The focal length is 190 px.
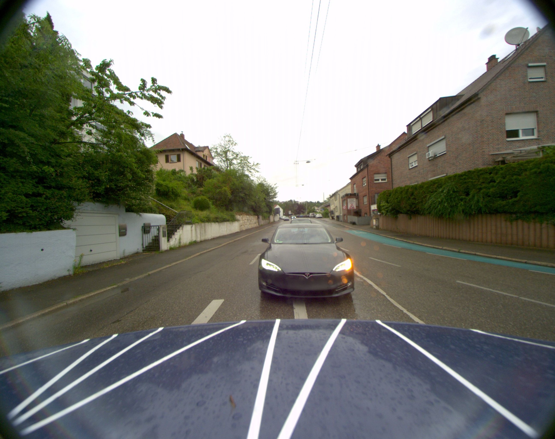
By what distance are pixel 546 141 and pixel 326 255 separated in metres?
17.5

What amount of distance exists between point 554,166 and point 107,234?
19.2 meters

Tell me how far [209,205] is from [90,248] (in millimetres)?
11039

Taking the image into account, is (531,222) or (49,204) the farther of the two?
(531,222)

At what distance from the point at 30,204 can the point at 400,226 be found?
20.5 metres

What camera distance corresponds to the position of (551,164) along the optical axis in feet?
26.4

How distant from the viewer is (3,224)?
4.72 metres

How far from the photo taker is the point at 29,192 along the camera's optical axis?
5.23m

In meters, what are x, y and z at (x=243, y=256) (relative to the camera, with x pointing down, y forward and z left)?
(1.68, 9.57, 1.73)

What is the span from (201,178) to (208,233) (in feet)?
40.2

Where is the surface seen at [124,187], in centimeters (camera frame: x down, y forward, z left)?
(-148, 838, 662)

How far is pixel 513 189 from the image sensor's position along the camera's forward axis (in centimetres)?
908

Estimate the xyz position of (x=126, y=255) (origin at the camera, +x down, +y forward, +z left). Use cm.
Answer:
(170, 980, 764)

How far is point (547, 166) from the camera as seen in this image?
8133 millimetres

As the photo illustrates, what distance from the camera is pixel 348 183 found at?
4531cm

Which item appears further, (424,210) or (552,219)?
(424,210)

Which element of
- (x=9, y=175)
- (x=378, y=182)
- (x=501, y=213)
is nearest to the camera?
(x=9, y=175)

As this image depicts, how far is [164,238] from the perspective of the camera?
35.8 feet

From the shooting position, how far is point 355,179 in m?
35.4

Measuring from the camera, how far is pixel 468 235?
1109 cm

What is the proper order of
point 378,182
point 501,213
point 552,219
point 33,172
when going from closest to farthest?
point 33,172 < point 552,219 < point 501,213 < point 378,182

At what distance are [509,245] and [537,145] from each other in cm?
734
